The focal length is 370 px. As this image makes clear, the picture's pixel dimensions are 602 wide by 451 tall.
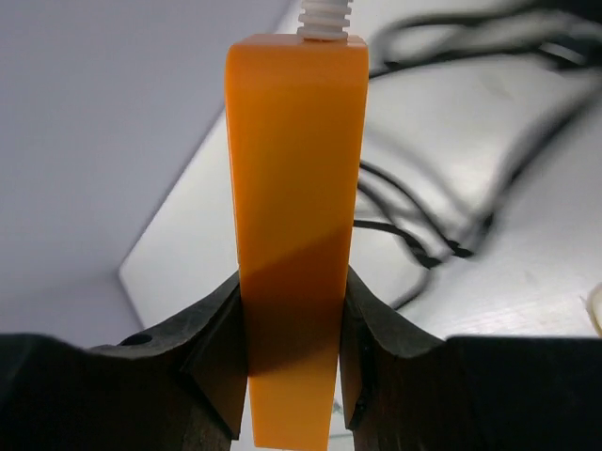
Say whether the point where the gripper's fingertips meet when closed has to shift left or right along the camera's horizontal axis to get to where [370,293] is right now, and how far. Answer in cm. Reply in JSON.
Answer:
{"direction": "right", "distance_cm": 2.3}

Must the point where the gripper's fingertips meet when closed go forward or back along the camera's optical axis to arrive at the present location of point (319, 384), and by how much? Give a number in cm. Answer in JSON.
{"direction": "back", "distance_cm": 2.7}

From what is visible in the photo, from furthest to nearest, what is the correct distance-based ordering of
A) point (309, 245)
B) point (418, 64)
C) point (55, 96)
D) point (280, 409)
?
point (55, 96), point (418, 64), point (280, 409), point (309, 245)

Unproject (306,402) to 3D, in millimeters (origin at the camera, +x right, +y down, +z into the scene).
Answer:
(-1, 62, 127)

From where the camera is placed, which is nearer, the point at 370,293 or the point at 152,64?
the point at 370,293

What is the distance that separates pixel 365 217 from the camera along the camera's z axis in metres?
0.337

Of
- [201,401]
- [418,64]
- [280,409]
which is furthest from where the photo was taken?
[418,64]

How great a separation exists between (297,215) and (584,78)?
21.4 centimetres

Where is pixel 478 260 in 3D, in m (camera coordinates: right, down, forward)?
(0.130, 0.028, 0.281)

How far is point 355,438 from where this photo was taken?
3.09 inches

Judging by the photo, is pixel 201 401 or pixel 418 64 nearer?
pixel 201 401

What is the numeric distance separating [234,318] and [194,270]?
0.515 metres

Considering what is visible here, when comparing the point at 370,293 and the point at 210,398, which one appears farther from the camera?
the point at 370,293

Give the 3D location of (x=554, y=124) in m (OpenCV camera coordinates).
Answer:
(0.151, -0.061, 0.225)

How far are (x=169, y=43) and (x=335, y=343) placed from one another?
296 millimetres

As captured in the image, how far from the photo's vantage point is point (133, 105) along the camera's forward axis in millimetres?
351

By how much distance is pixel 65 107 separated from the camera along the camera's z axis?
305 mm

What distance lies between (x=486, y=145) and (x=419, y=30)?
0.093 m

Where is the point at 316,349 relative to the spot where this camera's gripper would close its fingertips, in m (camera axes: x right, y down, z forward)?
(0.008, 0.020, -0.035)

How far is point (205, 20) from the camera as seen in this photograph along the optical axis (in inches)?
12.00

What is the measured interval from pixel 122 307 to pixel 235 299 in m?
0.883

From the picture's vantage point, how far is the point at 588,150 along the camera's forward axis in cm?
21.8

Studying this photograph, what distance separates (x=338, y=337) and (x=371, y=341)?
42mm

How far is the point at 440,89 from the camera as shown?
10.36 inches

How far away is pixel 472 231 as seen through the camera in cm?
27.8

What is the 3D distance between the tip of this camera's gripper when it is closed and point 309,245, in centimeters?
5.5

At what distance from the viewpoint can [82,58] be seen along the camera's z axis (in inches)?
10.72
